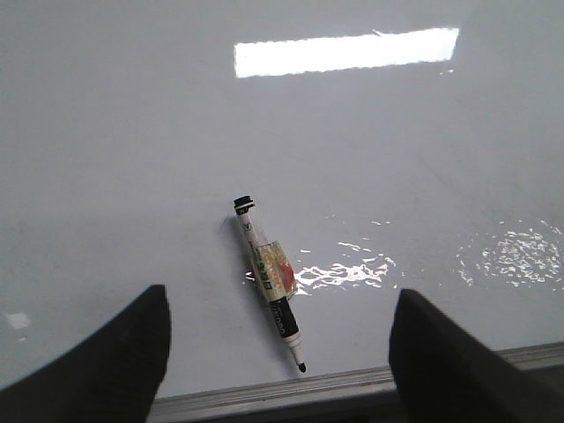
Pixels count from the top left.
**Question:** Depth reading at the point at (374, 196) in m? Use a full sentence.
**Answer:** From the viewpoint of this photo, the point at (374, 196) is 0.365 metres away.

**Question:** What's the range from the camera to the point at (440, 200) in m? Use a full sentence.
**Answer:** Relative to the camera, the point at (440, 200) sits at a depth of 0.373 metres.

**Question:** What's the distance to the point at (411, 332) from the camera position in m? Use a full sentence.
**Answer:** The range from the camera to the point at (411, 332) is 0.099 metres.

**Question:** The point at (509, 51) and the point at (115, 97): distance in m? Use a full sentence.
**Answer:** The actual distance between the point at (509, 51) and the point at (115, 97) is close to 0.350 metres.

